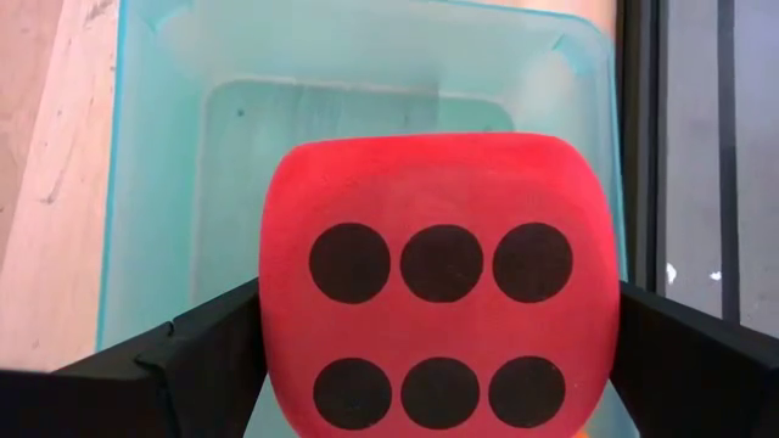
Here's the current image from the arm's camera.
The red die within 60 millimetres of the fingers' ends? Write 1 for yes and 0 for no.
Answer:
1
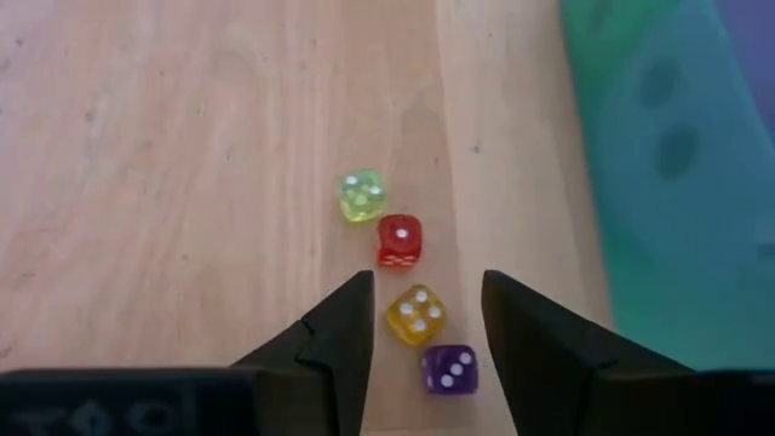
The green die at (361, 185) within 90 millimetres of the fingers' ends? Write 1 for yes and 0 for no.
Answer:
1
